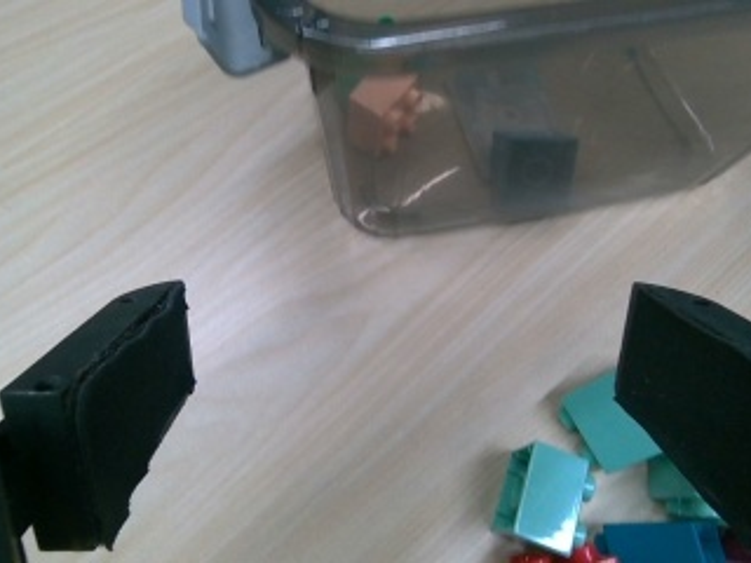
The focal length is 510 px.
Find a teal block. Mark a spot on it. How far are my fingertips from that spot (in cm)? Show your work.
Where the fingertips would meet: at (401, 315), depth ≈ 11.4 cm
Teal block: at (547, 489), depth ≈ 16.9 cm
Forward = object depth - fingertip depth = 16.9 - 11.4 = 5.5 cm
Right of the fingertips ≈ 5.4 cm
Down from the fingertips ≈ 6.2 cm
Straight-line distance = √(forward² + right² + down²) = √(5.5² + 5.4² + 6.2²) = 9.9 cm
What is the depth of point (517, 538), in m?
0.170
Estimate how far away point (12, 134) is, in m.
0.276
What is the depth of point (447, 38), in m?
0.120
